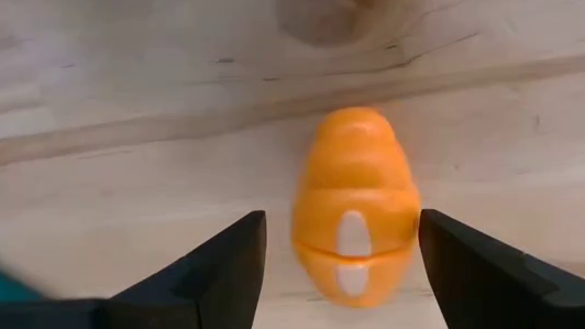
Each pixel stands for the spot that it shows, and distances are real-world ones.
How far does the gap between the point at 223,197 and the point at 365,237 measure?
0.201ft

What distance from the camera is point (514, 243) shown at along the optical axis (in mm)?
129

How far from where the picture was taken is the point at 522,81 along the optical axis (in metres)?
0.105

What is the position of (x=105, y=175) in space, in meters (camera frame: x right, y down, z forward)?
(-0.074, 0.004, 0.146)

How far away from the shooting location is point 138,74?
12.6cm

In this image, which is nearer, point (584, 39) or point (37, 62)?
point (584, 39)

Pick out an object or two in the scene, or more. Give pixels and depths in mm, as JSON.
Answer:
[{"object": "orange toy", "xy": [356, 223], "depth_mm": 104}]

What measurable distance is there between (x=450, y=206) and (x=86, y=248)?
15.6 centimetres

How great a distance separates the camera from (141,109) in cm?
13.1

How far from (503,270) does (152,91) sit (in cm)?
11.8

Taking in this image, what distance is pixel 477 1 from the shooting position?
0.099m

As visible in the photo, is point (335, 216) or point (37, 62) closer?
point (335, 216)

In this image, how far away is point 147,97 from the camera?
12.9 centimetres

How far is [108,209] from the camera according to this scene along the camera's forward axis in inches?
6.04

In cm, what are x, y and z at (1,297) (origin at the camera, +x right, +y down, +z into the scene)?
(-13.3, 6.1, 17.1)

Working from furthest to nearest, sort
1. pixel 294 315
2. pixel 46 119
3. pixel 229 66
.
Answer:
pixel 294 315 → pixel 46 119 → pixel 229 66

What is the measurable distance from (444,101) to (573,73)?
1.49 inches

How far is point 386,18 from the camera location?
0.105m
